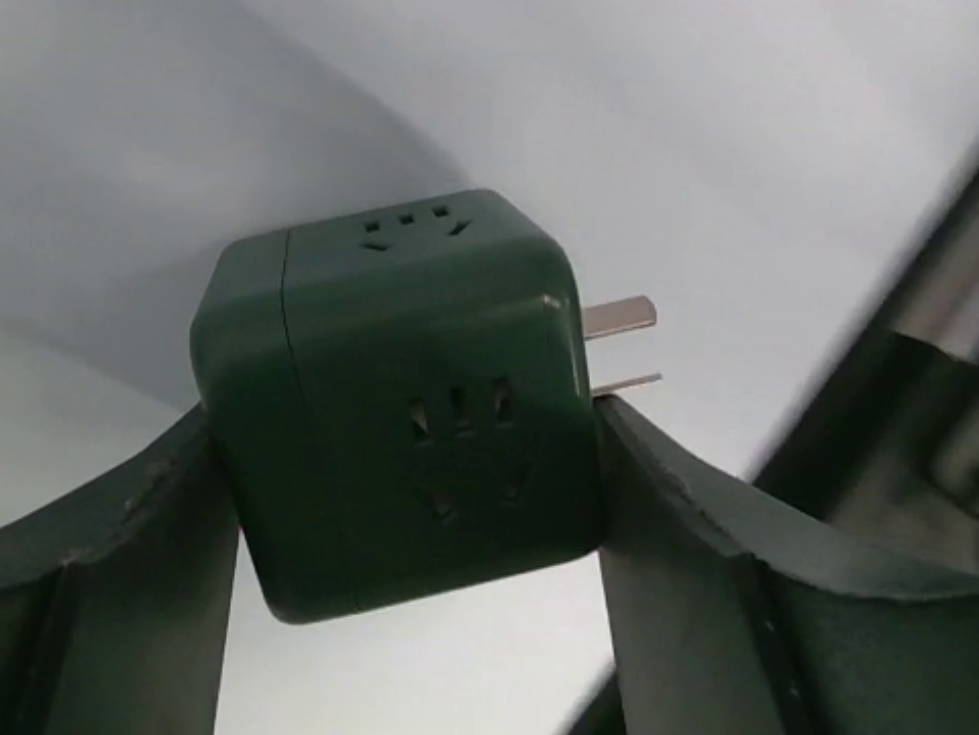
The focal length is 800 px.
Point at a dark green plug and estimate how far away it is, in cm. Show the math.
Location: (392, 378)
Edge pixels: (217, 444), (583, 362)
Size in the image = √((583 − 217)² + (444 − 362)²) = 375 px
Physical size ≈ 5.5 cm
Depth = focal length × physical size / size in the image = 800 × 5.5 / 375 = 11.7 cm
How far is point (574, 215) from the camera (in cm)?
18.7
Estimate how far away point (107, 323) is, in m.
0.164
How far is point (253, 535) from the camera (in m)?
0.121
